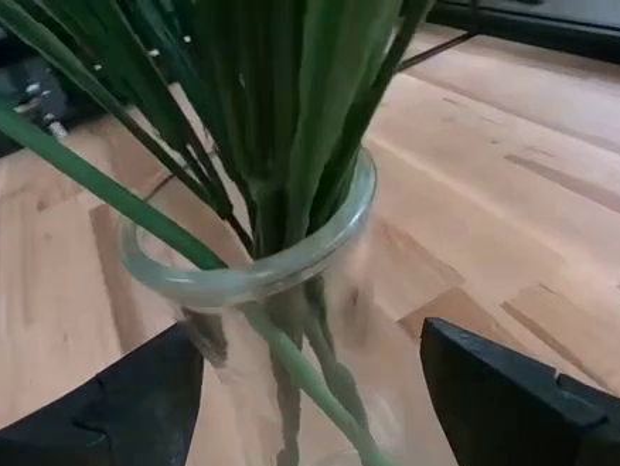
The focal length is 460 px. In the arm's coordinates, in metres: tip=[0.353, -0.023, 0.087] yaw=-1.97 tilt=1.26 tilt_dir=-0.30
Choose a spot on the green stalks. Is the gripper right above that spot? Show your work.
Green stalks: at (282, 156)
Going straight down, the gripper lands at: (320, 333)
Gap right in the picture: about 0.004 m
Gap up in the picture: about -0.003 m
Picture right, in the arm's axes = (cos(yaw), sin(yaw)) = (cos(-1.97), sin(-1.97)) = (-0.389, -0.921)
Picture up, in the arm's axes = (-sin(yaw), cos(yaw)) = (0.921, -0.389)
Move = gap right * picture right + gap up * picture up = 0.004 * (-0.389, -0.921) + (-0.003) * (0.921, -0.389) = (-0.004, -0.003) m
New position = tip + move = (0.353, -0.023) + (-0.004, -0.003) = (0.349, -0.026) m
Distance to move = sqrt((-0.004)^2 + (-0.003)^2) = 0.005 m
Lined up (within 0.02 m)? 0.005 < 0.02, so yes
